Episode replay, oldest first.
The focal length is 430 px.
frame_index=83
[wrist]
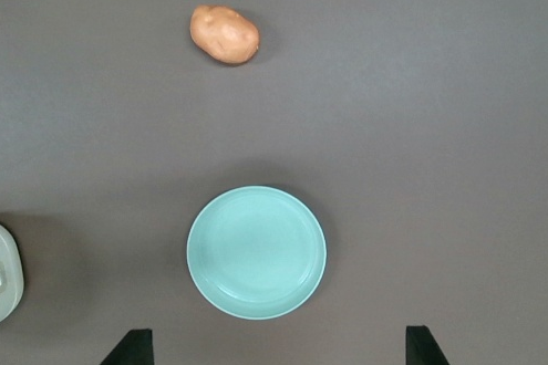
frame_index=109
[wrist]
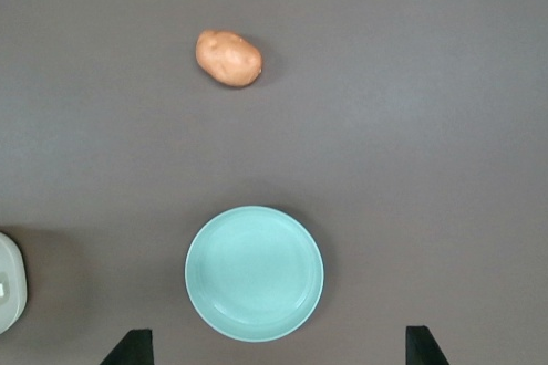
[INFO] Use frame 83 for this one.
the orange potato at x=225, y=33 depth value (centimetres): 53.9
